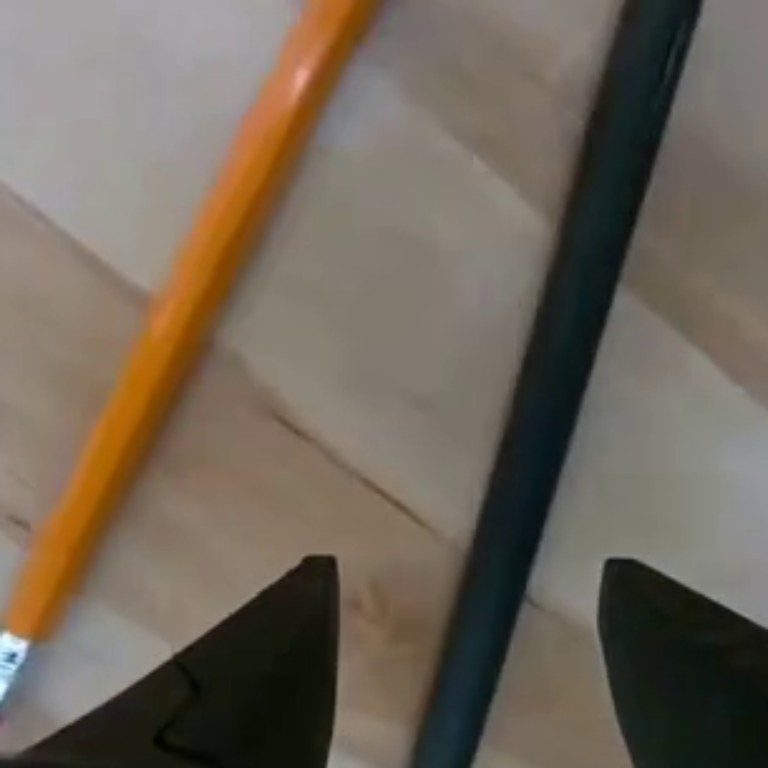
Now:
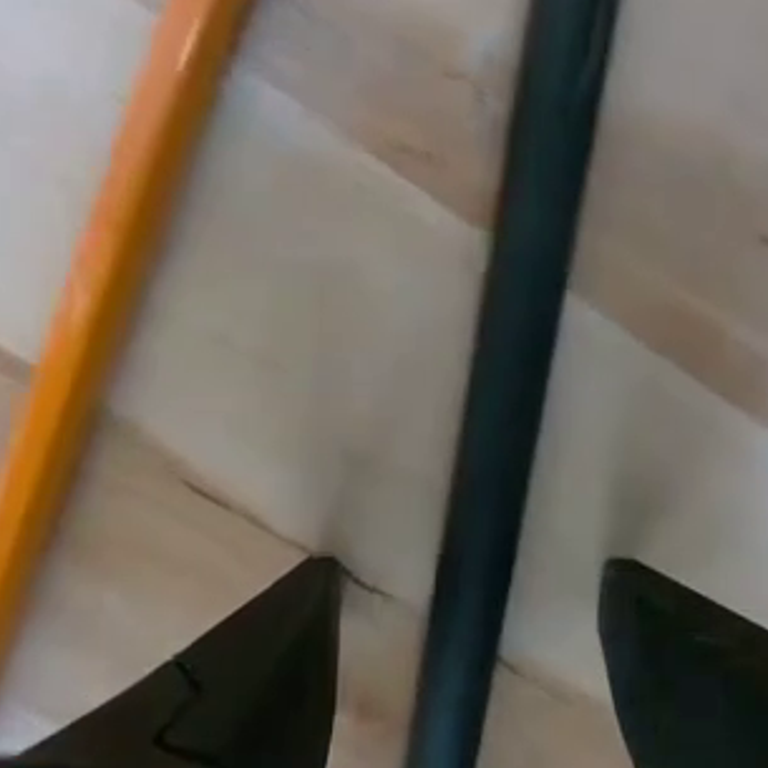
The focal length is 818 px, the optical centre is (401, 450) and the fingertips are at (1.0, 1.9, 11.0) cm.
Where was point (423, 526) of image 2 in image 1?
[470, 477]
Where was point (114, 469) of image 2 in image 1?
[213, 395]
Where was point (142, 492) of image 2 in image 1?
[234, 417]
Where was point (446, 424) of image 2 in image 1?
[500, 390]
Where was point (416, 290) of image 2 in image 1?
[488, 267]
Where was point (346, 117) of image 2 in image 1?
[444, 107]
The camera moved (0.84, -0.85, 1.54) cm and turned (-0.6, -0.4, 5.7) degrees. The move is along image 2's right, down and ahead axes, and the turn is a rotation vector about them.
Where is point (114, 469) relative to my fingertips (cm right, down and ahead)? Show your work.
Same point in image 1: (213, 395)
Lens distortion: small
With the camera's turn undone = (213, 395) rotated by (0.6, 0.4, -5.7) degrees = (214, 405)
Shift in x = 214 - 114 = 100 px
Pixels from centre = 214 - 401 = -187 px
Depth = (focal length · move right - pixels from centre · move ahead) / shift = (818 · 0.84 - (-187) · 1.54) / 100 = (687.12 - (-287.98)) / 100 = 975.1 / 100 = 9.8 cm
Right of the camera = (x - centre x) · depth / focal length = (114 - 401) · 9.8 / 818 = -3.4 cm
Down from the camera = (y - centre y) · depth / focal length = (469 - 450) · 9.8 / 818 = 0.2 cm
From the fingertips = (right, down, depth) - fingertips = (-3.4, 0.2, 9.8) - (1.0, 1.9, 11.0) = (-4.4, -1.7, -1.2) cm
Would the fingertips close on that exact spot? no
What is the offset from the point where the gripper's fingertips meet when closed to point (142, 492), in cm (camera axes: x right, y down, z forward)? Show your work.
Same point in image 1: (234, 417)
Lens distortion: small
With the camera's turn undone = (234, 417) rotated by (0.6, 0.4, -5.7) degrees = (237, 425)
Shift in x = 237 - 142 = 95 px
Pixels from centre = 237 - 401 = -164 px
Depth = (focal length · move right - pixels from centre · move ahead) / shift = (818 · 0.84 - (-164) · 1.54) / 95 = (687.12 - (-252.56)) / 95 = 939.68 / 95 = 9.9 cm
Right of the camera = (x - centre x) · depth / focal length = (142 - 401) · 9.9 / 818 = -3.1 cm
Down from the camera = (y - centre y) · depth / focal length = (492 - 450) · 9.9 / 818 = 0.5 cm
From the fingertips = (right, down, depth) - fingertips = (-3.1, 0.5, 9.9) - (1.0, 1.9, 11.0) = (-4.1, -1.4, -1.1) cm
Would the fingertips close on that exact spot? maybe
